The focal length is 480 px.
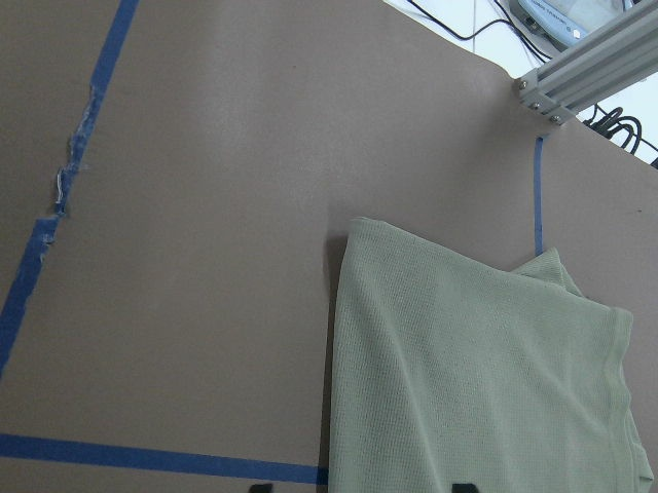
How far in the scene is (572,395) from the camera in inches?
16.92

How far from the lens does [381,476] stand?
1.026 ft

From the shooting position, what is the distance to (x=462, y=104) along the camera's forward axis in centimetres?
46.0

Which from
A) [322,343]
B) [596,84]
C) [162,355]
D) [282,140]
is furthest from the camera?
[596,84]

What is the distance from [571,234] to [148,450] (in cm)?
43.8

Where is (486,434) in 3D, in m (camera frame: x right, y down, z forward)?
(0.122, 0.144, 0.370)

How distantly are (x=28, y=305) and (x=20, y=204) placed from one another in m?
0.054

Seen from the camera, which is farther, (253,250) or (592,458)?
(592,458)

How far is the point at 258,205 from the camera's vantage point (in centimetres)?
32.4

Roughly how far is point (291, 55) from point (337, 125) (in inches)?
2.53

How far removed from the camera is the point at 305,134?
1.179 feet

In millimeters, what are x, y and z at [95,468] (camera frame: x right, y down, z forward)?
(-119, 111, 241)

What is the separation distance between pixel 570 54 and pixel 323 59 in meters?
0.248

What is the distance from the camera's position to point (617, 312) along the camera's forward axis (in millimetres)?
498

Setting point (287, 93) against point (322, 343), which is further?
point (287, 93)

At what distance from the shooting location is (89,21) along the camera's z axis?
299 mm

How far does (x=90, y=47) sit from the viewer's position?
0.295m

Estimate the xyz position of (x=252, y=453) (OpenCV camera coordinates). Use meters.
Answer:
(-0.045, 0.120, 0.281)

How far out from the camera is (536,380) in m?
0.412

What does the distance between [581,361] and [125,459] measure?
0.397m

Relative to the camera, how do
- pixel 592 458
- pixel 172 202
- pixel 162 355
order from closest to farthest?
pixel 162 355 < pixel 172 202 < pixel 592 458

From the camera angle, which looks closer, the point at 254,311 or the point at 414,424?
the point at 254,311

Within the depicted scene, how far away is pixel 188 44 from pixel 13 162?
5.49 inches
